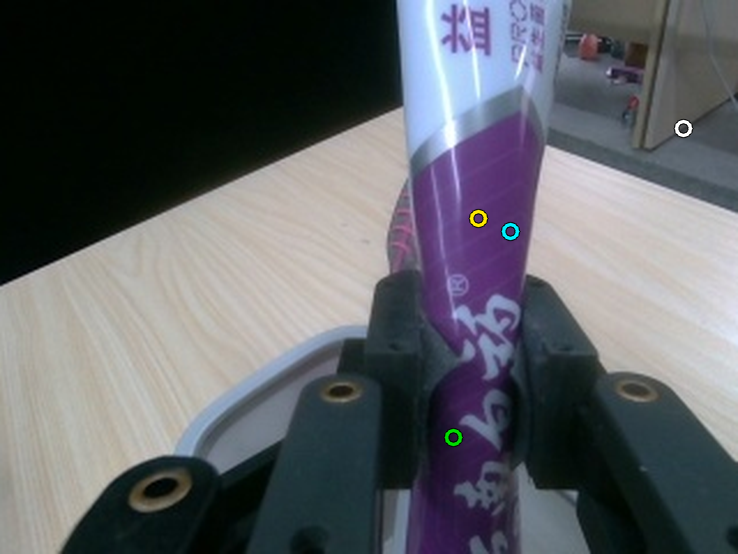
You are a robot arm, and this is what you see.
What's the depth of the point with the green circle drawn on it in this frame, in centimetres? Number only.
8.0
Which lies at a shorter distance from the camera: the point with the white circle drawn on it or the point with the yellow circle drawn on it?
point with the yellow circle drawn on it
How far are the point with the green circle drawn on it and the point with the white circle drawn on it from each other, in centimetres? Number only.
178.9
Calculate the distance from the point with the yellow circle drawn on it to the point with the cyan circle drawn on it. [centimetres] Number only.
0.6
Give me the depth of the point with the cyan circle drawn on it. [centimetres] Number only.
8.0
